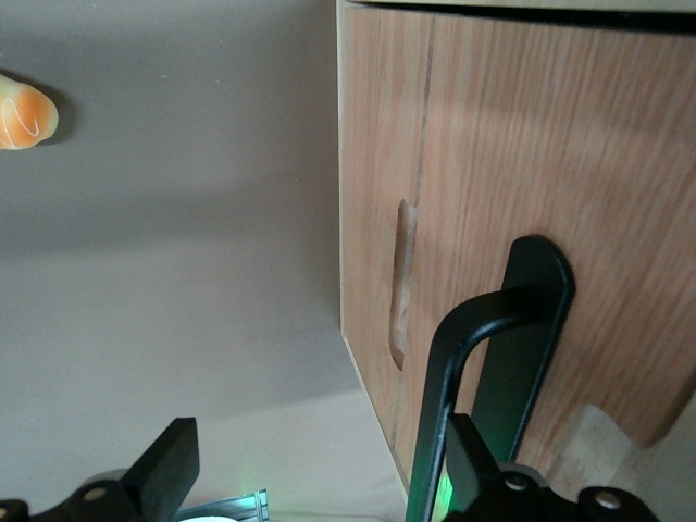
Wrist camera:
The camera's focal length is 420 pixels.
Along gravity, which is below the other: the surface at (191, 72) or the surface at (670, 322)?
surface at (191, 72)
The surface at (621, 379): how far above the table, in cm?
29.8
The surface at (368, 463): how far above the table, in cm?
0.0
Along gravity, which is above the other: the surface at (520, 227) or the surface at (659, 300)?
surface at (659, 300)
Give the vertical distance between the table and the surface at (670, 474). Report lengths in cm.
31.8
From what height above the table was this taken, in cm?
35.4
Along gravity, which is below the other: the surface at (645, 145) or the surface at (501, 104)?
surface at (501, 104)
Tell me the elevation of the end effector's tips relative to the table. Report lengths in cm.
24.5
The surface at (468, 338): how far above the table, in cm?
26.8
